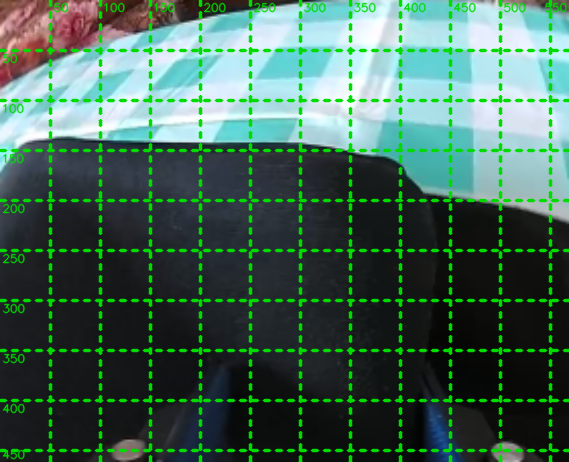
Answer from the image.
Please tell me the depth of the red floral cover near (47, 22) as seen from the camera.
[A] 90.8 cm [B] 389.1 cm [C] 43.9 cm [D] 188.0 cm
[A] 90.8 cm

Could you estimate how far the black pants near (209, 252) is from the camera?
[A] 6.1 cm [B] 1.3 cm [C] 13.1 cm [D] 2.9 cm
[C] 13.1 cm

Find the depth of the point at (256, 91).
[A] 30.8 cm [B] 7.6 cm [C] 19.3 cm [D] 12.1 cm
[A] 30.8 cm

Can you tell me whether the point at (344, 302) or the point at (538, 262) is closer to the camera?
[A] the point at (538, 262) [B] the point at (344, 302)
[B] the point at (344, 302)

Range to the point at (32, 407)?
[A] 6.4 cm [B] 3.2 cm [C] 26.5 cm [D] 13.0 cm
[D] 13.0 cm

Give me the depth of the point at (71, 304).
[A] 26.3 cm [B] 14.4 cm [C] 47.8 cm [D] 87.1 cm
[B] 14.4 cm

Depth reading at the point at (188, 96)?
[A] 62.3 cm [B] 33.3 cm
[B] 33.3 cm

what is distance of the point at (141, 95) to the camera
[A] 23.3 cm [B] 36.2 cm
[B] 36.2 cm

